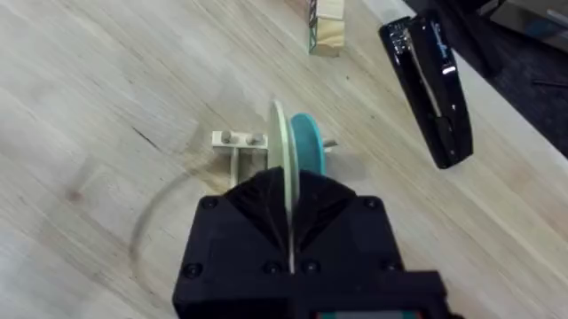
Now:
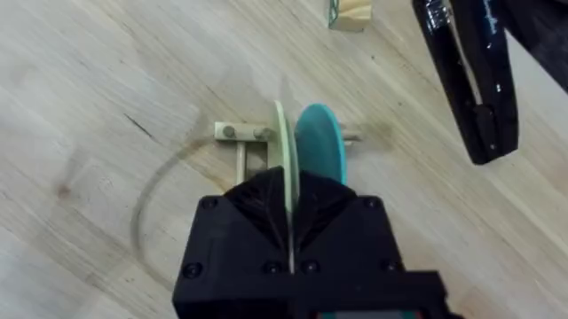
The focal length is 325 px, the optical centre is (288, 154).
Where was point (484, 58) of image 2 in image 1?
[439, 78]
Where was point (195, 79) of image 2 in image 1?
[195, 96]
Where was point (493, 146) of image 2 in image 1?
[452, 152]
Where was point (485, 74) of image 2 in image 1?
[441, 92]
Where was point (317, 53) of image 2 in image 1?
[300, 74]
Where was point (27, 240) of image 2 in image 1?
[39, 241]
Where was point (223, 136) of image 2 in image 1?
[219, 142]
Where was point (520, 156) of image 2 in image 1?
[478, 161]
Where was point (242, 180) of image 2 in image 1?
[238, 183]
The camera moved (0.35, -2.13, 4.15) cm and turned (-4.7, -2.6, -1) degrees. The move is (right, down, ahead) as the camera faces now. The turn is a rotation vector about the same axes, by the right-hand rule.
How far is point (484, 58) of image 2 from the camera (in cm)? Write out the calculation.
Match in image 1: (439, 78)
Lens distortion: small
With the camera's turn undone = (439, 78) rotated by (4.7, 2.6, 1) degrees = (463, 50)
Parallax in x = 463 - 484 = -21 px
Pixels from centre = 463 - 288 = 175 px
Depth = (focal length * move right - pixels from centre * move ahead) / parallax = (325 * 0.35 - 175 * 4.15) / (-21) = (113.75 - 726.25) / (-21) = -612.5 / (-21) = 29.2 cm
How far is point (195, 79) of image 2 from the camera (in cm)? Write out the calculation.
Match in image 1: (195, 96)
Lens distortion: small
With the camera's turn undone = (195, 96) rotated by (4.7, 2.6, 1) degrees = (210, 67)
Parallax in x = 210 - 195 = 15 px
Pixels from centre = 210 - 288 = -78 px
Depth = (focal length * move right - pixels from centre * move ahead) / parallax = (325 * 0.35 - (-78) * 4.15) / 15 = (113.75 - (-323.7)) / 15 = 437.45 / 15 = 29.2 cm
